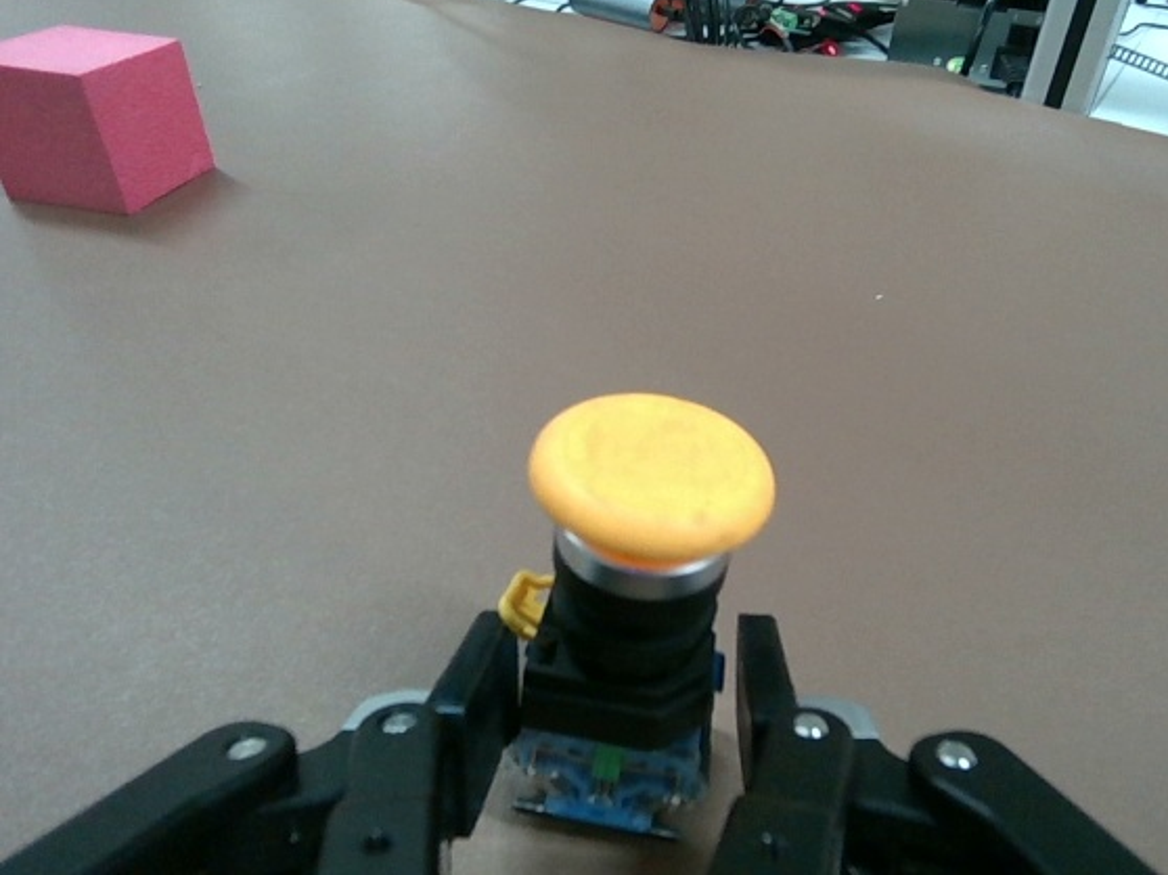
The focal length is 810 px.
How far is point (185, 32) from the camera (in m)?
0.581
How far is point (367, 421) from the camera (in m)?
0.247
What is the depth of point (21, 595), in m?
0.189
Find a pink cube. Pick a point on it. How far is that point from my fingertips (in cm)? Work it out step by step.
Where the fingertips would meet: pixel (625, 688), depth ≈ 16.4 cm
Pink cube: pixel (99, 109), depth ≈ 32.1 cm
Forward = object depth − fingertip depth = 32.1 − 16.4 = 15.7 cm
Right of the fingertips ≈ -22.0 cm
Down from the fingertips ≈ -17.1 cm
Distance = √(forward² + right² + down²) = √(15.7² + (-22.0)² + (-17.1)²) = 32.0 cm
